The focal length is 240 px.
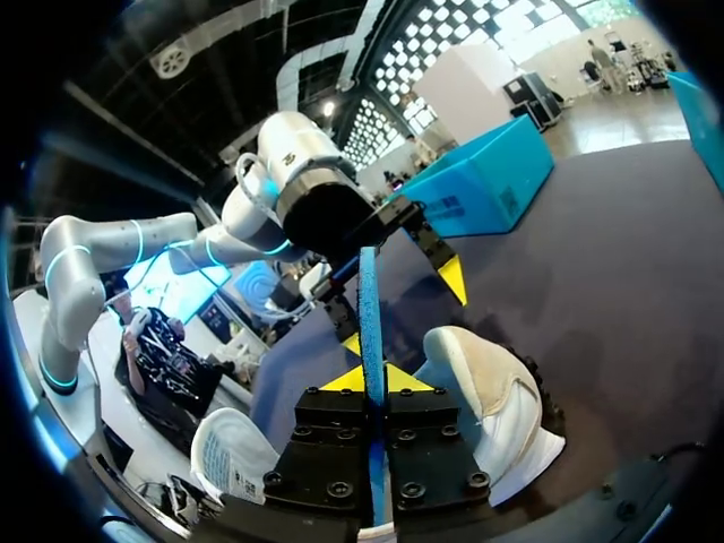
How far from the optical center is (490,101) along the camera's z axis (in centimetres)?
378.0

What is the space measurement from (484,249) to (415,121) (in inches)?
269.36

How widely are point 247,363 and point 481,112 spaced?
7.004 m

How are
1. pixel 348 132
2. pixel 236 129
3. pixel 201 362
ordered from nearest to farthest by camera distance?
pixel 201 362 → pixel 236 129 → pixel 348 132

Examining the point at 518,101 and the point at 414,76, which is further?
the point at 414,76

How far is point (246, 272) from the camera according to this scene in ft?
9.219

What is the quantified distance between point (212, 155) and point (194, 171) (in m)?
0.658

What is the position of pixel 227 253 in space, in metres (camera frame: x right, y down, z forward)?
(-0.304, -0.049, 0.413)

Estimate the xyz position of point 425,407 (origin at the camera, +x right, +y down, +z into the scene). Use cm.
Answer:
(1.6, 4.5, 7.3)

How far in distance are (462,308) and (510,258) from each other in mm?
105

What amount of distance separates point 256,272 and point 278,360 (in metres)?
2.558

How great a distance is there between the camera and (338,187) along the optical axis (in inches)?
6.67

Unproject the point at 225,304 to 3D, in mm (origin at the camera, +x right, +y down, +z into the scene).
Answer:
(-2861, 499, 3801)

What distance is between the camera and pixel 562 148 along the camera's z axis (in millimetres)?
2313

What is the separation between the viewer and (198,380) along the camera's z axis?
0.953 metres

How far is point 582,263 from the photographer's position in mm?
196

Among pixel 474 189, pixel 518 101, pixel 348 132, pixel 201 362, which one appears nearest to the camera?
pixel 474 189

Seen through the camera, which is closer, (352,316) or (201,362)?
(352,316)

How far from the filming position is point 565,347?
15.2cm

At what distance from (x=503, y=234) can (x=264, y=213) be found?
0.377 meters

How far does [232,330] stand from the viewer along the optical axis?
409.8 centimetres

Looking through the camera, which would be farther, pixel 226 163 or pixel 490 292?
pixel 226 163

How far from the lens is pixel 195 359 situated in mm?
1004
